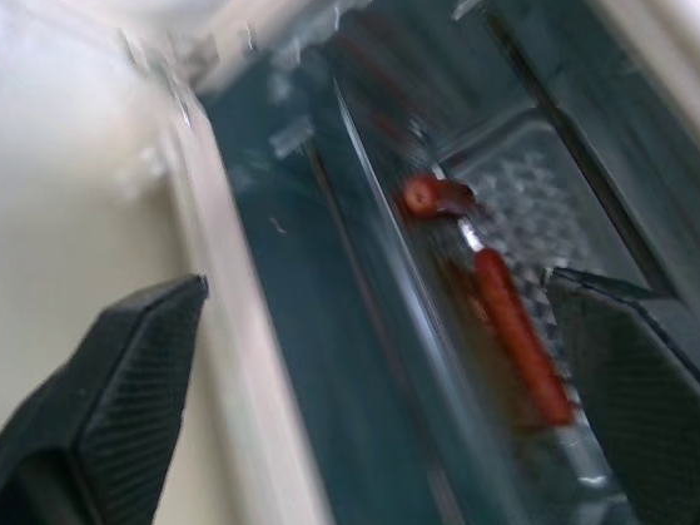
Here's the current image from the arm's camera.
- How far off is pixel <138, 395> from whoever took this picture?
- 69 mm.
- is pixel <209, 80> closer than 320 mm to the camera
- Yes.
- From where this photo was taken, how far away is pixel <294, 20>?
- 228 mm.
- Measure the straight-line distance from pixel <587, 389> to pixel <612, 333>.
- 14 mm.
